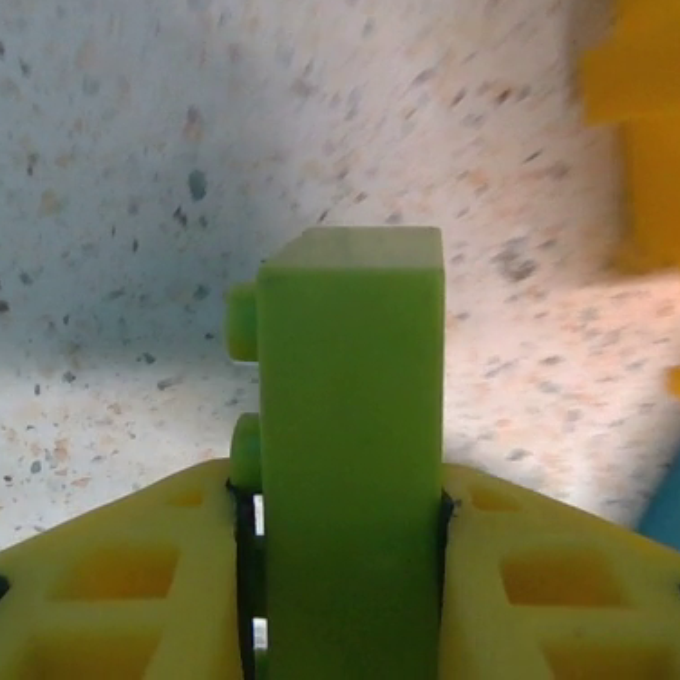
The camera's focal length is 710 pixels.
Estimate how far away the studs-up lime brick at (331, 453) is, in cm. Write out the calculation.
Actual size ≈ 1.9 cm
Endpoints: (263, 453), (440, 453)
Size in the image = 440 − 263 = 177 px
Depth = focal length × actual size / size in the image = 710 × 1.9 / 177 = 7.6 cm
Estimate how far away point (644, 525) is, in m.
0.149
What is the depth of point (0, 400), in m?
0.127
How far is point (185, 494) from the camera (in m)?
0.080
